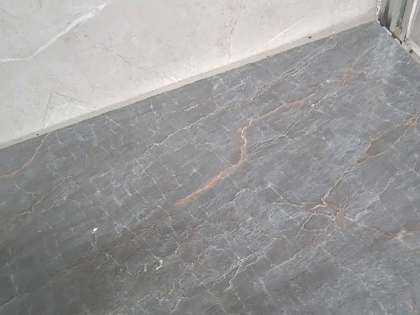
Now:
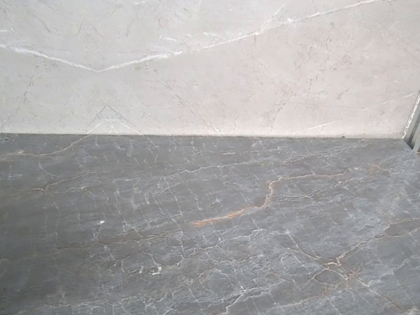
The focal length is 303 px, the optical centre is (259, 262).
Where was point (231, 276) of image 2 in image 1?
[227, 249]
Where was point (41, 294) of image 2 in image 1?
out of view
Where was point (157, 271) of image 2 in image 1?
[160, 264]
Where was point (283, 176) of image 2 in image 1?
[253, 118]
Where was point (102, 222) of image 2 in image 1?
[95, 229]
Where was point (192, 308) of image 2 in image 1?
[200, 292]
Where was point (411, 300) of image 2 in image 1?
[399, 223]
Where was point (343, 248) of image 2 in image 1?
[327, 185]
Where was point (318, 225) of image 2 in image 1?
[298, 167]
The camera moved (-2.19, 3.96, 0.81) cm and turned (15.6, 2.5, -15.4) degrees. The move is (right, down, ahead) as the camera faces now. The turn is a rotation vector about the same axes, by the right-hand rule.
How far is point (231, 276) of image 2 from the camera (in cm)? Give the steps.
Same point in image 1: (227, 249)
Lens distortion: small
Without the rotation = (227, 249) rotated by (-15.6, -2.5, 15.4) degrees = (206, 322)
Disparity in y = 322 - 276 = 46 px
Pixels from centre = 322 - 262 = 60 px
Depth = (focal length · move down - pixels from centre · move ahead) / disparity = (303 · 3.96 - 60 · 0.81) / 46 = (1199.88 - 48.6) / 46 = 1151.28 / 46 = 25.0 cm
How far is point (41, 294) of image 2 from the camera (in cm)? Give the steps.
Same point in image 1: out of view, so can't triangulate
Estimated depth ≈ 21.9 cm
